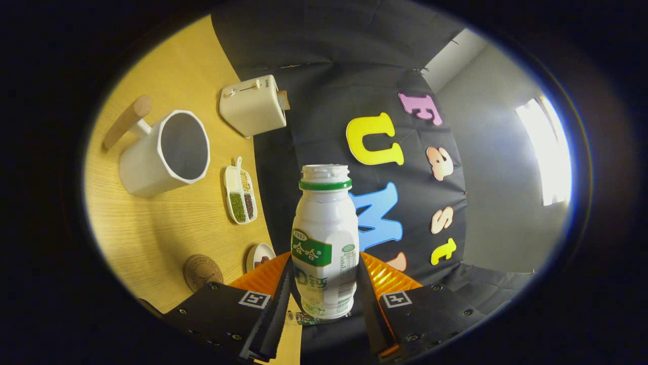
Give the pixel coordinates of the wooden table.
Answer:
(151, 233)

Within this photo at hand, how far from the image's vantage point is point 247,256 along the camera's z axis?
39.6cm

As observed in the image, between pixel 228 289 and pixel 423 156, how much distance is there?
3.721 feet

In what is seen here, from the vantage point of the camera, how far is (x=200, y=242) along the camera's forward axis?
221 millimetres

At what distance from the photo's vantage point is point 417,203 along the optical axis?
894mm

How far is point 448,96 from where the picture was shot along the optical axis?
1.269 metres

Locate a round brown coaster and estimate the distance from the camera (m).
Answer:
(202, 273), 0.183 m

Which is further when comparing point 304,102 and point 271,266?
point 304,102

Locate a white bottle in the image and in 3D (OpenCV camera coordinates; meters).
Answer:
[324, 238], at (-0.002, 0.035, 0.098)

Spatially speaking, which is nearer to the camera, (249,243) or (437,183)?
(249,243)

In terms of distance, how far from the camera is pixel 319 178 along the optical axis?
10.3 centimetres

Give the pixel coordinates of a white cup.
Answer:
(164, 154)

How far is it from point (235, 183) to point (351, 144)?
0.649 meters

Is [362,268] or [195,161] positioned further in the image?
[195,161]

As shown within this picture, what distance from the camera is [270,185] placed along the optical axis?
0.799m

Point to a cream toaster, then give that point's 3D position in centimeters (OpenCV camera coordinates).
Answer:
(253, 106), at (-22.9, -29.4, 42.0)

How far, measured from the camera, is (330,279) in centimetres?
10.3

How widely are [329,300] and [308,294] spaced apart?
0.019 metres

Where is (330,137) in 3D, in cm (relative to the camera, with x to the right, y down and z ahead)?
(1.5, -31.7, 86.0)

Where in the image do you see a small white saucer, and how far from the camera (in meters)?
[259,256], 0.436 meters

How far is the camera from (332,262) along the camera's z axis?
0.331ft

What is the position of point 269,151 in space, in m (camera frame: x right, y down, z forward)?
(-0.307, -0.223, 0.817)

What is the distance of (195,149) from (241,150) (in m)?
0.504
